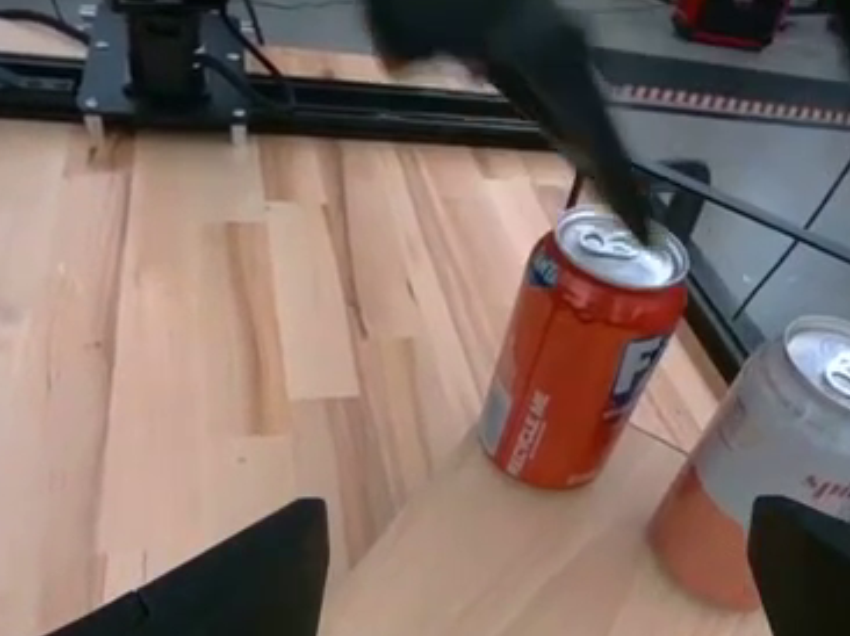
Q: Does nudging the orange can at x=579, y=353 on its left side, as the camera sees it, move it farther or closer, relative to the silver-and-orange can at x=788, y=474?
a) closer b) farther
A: a
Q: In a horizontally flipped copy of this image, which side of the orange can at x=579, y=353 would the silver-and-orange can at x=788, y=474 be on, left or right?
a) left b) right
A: a
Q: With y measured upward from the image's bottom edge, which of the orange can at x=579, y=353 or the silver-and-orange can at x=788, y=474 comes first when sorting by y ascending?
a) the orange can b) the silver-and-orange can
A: b
